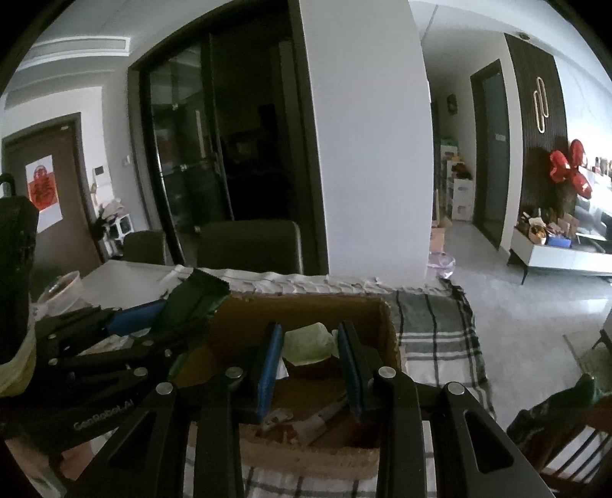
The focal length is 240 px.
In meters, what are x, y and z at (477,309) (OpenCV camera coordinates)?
(1.159, 0.314, 1.316)

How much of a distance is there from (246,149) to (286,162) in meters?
0.290

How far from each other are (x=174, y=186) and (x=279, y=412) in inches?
75.15

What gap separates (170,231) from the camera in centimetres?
180.0

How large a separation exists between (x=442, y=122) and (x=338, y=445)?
444.9 cm

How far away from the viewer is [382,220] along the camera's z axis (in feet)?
4.006

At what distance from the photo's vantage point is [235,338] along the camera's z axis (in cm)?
27.7

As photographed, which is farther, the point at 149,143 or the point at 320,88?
the point at 149,143

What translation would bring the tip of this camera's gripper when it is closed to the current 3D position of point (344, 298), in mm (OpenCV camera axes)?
(32, -2, 99)

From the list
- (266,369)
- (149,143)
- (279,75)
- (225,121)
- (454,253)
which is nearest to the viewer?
(266,369)

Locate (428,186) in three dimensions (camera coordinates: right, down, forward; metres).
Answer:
(0.613, -0.399, 1.069)

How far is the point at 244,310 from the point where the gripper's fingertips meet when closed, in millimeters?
141

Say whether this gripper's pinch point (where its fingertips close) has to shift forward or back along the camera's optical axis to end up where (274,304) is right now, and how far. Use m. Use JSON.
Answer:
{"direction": "forward", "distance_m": 0.111}

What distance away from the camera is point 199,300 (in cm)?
15.5

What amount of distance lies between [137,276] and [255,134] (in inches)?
43.95

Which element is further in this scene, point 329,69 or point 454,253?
point 454,253

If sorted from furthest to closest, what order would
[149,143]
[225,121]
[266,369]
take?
[149,143] > [225,121] > [266,369]

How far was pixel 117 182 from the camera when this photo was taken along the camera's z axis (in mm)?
1596

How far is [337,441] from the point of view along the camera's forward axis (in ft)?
0.689

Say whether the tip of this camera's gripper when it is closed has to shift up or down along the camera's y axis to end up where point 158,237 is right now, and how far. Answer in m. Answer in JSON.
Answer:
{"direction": "up", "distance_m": 0.135}

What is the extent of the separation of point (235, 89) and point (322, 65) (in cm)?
63.8

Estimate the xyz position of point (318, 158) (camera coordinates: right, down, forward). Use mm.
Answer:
(43, -547, 1147)

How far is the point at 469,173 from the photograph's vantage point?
8.593ft

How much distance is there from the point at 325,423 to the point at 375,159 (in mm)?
1148

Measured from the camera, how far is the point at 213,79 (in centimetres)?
114.1

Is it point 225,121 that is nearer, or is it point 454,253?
point 225,121

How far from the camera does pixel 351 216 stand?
125.5cm
